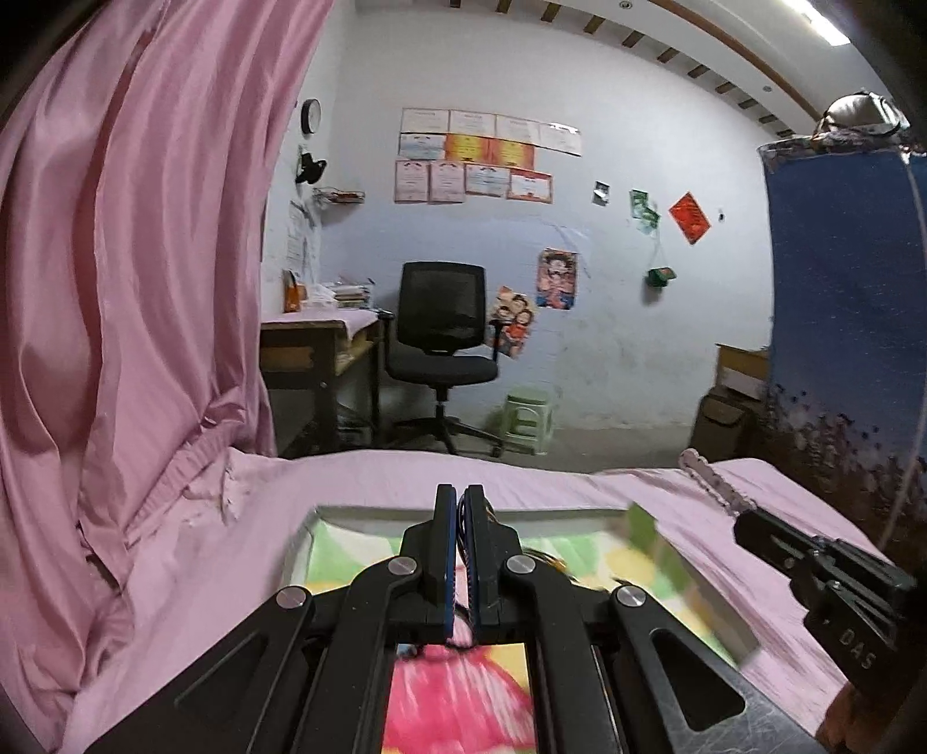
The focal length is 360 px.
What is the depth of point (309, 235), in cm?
154.2
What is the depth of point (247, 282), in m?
0.71
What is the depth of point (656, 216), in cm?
188.2
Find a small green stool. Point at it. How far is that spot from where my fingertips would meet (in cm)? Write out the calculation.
Where the fingertips would meet: pixel (456, 498), depth ≈ 13.1 cm
Small green stool: pixel (529, 406), depth ≈ 186.3 cm
Ahead = object depth − fingertip depth = 186.3 − 13.1 = 173.2 cm
Right of the fingertips ≈ 37.8 cm
Down from the fingertips ≈ -2.4 cm
Distance = √(ahead² + right² + down²) = √(173.2² + 37.8² + (-2.4)²) = 177.3 cm
